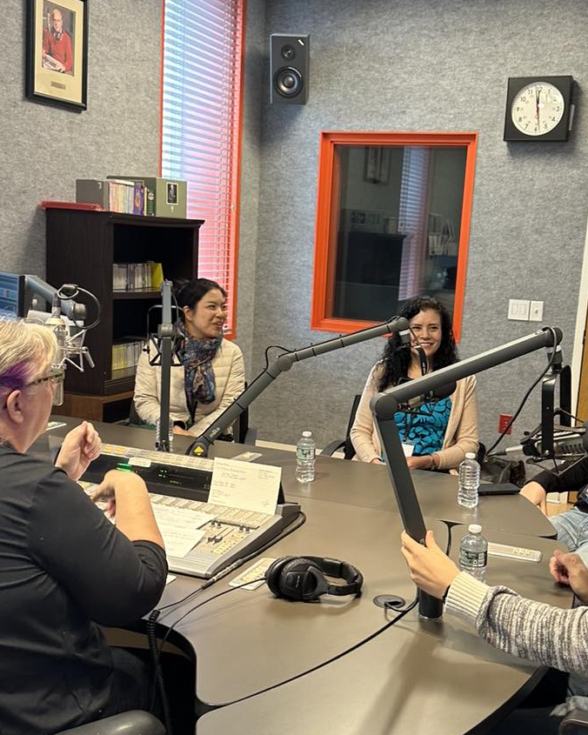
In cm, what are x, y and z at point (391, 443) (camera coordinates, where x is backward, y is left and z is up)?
(-142, -17, -13)

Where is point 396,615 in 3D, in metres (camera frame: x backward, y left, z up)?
(-1.53, -0.19, -0.46)

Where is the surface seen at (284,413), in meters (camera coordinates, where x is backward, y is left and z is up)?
(-5.60, 0.06, -0.31)

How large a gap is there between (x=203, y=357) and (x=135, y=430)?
2.13 ft

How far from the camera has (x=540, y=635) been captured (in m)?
1.31

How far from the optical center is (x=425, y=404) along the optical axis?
10.1 ft

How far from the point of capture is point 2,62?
3463mm

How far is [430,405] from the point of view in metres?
3.09

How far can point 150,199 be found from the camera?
160 inches

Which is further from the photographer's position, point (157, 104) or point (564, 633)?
point (157, 104)

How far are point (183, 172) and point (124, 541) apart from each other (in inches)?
147

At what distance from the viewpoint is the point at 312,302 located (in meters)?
5.48

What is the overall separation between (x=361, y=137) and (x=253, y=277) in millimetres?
1173

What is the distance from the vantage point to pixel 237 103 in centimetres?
525

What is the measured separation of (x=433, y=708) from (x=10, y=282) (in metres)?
1.52

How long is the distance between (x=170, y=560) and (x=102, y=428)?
1.19 m

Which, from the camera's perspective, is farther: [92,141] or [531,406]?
[531,406]

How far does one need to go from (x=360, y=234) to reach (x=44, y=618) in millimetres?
4327

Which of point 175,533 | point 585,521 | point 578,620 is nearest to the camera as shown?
point 578,620

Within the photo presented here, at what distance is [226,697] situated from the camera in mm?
1252

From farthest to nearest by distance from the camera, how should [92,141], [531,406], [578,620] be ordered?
[531,406], [92,141], [578,620]

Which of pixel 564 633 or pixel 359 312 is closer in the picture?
pixel 564 633

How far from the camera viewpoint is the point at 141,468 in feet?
7.17
